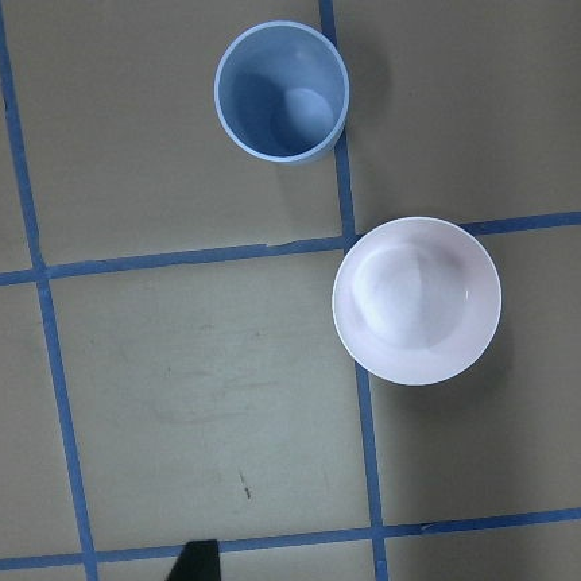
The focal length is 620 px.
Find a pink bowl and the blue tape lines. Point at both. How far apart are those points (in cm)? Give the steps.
Pink bowl: at (415, 299), depth ≈ 48.4 cm
Blue tape lines: at (50, 339), depth ≈ 49.2 cm
Difference across the image ≈ 28.9 cm
Depth difference = 49.2 − 48.4 = 0.8 cm
Total distance = √(difference across the image² + depth difference²) = √(28.9² + 0.8²) = 28.9 cm
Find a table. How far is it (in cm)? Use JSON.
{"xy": [194, 392], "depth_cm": 49.8}
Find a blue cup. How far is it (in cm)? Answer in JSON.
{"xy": [281, 90], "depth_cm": 45.9}
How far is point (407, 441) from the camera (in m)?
0.503
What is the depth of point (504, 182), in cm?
47.1
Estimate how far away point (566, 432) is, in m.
0.501
